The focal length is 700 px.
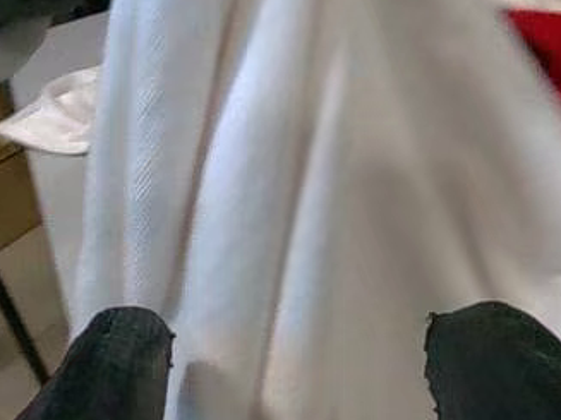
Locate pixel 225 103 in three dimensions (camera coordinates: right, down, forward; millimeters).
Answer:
(-9, -17, 111)

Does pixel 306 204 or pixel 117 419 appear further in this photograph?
pixel 306 204

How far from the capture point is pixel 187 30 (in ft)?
0.362

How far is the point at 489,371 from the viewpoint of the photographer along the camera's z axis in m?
0.082

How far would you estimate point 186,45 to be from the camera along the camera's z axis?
111mm

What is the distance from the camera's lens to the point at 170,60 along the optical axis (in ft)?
0.365

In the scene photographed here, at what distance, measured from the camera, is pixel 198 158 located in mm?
110

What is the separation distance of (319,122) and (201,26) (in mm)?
24

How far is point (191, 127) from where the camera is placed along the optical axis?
0.110 metres

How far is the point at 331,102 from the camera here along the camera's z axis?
4.58 inches

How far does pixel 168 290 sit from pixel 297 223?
23 mm

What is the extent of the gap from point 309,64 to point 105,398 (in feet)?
0.215

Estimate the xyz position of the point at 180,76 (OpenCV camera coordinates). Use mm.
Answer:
(-16, -21, 111)

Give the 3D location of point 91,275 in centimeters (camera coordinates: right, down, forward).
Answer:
(-3.4, 1.2, 12.1)

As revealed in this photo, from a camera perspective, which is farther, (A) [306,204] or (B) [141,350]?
(A) [306,204]

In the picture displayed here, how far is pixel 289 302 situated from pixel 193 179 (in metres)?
0.025

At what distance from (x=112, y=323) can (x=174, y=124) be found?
0.114 feet

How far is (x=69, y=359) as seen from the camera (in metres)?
0.082

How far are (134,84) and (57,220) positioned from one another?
1.230 feet

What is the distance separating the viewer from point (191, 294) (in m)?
0.107

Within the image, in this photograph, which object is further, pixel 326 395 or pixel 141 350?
pixel 326 395
